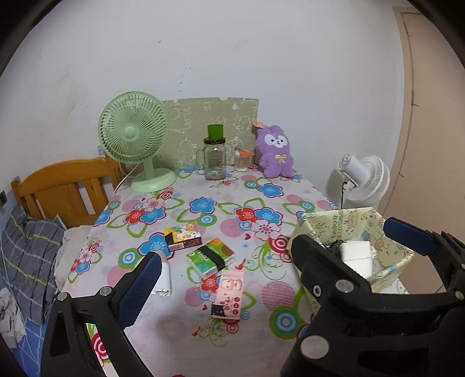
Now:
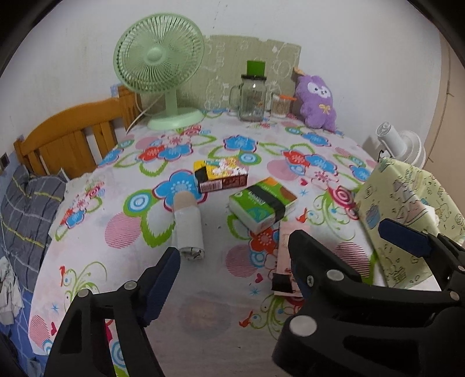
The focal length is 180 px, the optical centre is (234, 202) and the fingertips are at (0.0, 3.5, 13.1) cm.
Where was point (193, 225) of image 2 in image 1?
[163, 274]
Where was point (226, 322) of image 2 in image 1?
[183, 333]
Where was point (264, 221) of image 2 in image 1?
[207, 271]
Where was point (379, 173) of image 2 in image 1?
[299, 227]
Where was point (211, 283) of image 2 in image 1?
[175, 310]
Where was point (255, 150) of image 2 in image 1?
[213, 211]
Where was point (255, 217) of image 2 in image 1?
[201, 269]
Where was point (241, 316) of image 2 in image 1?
[193, 330]
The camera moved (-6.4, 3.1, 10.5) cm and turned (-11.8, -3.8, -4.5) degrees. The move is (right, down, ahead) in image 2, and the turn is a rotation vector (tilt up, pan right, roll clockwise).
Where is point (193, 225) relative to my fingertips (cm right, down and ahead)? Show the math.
Same point in image 1: (163, 274)
Lens distortion: too large to triangulate
Depth ≈ 19.2 cm
Right of the camera = (x − centre x) × depth ÷ focal length = (193 − 234) × 19.2 ÷ 180 = -4.4 cm
Down from the camera = (y − centre y) × depth ÷ focal length = (225 − 202) × 19.2 ÷ 180 = 2.5 cm
Offset = (right, down, depth) − fingertips = (-4.4, 2.5, 19.2) − (0.0, 3.5, 13.1) = (-4.4, -1.0, 6.1) cm
If I closed now, would that point be between the fingertips? no
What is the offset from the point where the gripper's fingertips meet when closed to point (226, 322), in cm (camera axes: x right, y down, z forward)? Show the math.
Same point in image 1: (183, 333)
Lens distortion: too large to triangulate
Depth ≈ 13.3 cm
Right of the camera ≈ -0.7 cm
Down from the camera ≈ 10.6 cm
Offset = (right, down, depth) − fingertips = (-0.7, 10.6, 13.3) − (0.0, 3.5, 13.1) = (-0.7, 7.1, 0.2) cm
If I closed now, would that point be between the fingertips? no
